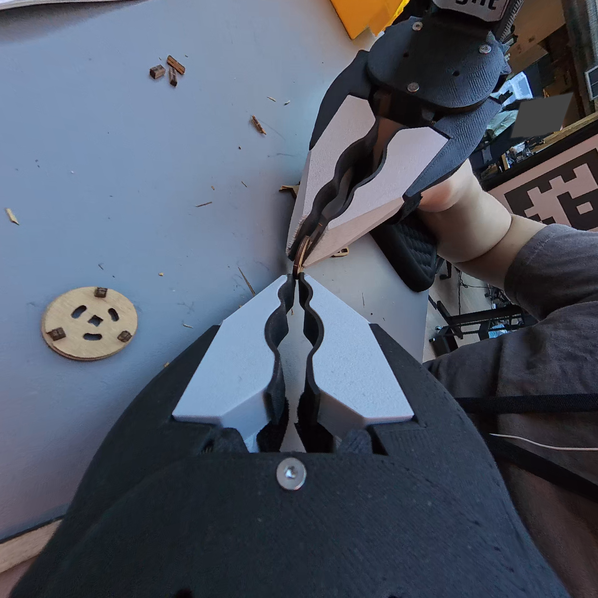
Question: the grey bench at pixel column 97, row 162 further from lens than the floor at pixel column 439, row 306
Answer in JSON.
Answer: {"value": false}

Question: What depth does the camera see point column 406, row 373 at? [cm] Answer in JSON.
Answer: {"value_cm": 7.5}

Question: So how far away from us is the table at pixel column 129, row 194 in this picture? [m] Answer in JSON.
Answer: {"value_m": 0.108}

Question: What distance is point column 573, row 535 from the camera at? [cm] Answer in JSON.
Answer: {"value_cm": 17.9}

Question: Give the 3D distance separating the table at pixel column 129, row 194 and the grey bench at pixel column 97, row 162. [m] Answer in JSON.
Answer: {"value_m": 0.015}

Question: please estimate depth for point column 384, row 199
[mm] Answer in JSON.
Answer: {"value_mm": 134}

